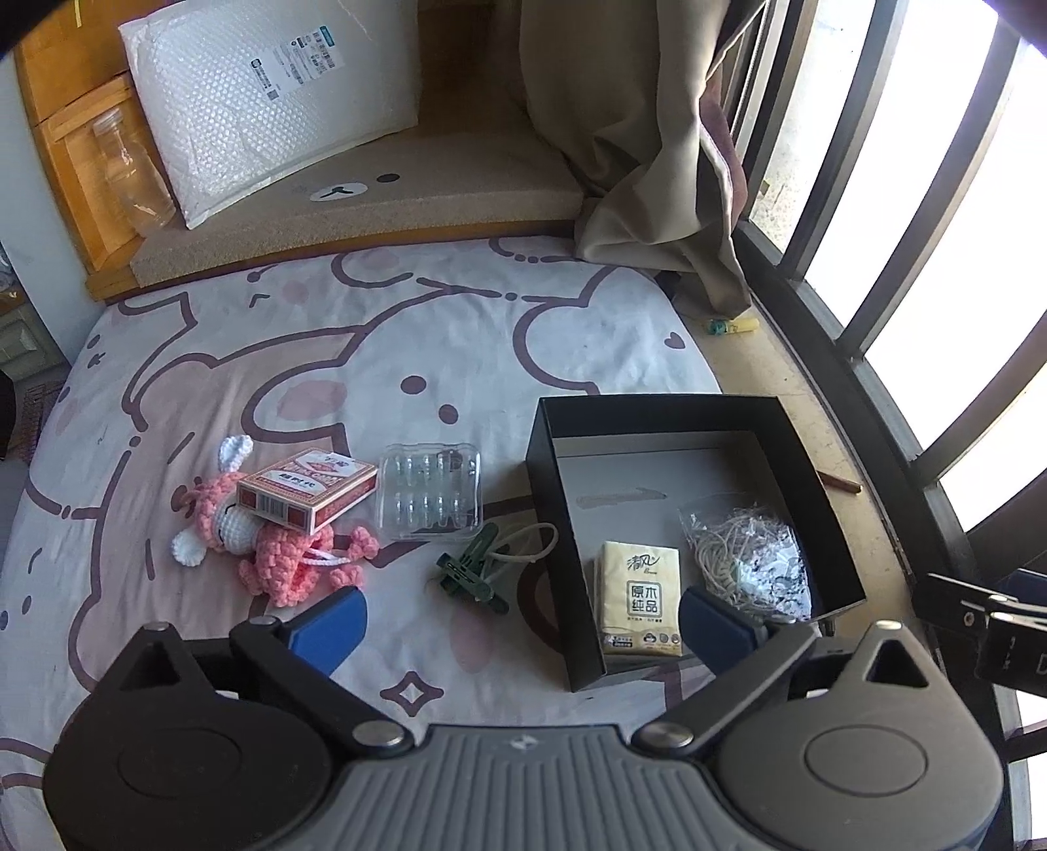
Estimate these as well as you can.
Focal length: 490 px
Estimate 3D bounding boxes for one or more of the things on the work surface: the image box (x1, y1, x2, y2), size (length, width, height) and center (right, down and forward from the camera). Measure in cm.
1. pink crochet doll: [171, 435, 379, 607]; [14.0, 9.4, 5.0]; [-16.6, 6.7, 28.0] cm
2. green plastic clip: [437, 522, 509, 615]; [5.3, 3.8, 3.4]; [-3.2, 8.9, 28.8] cm

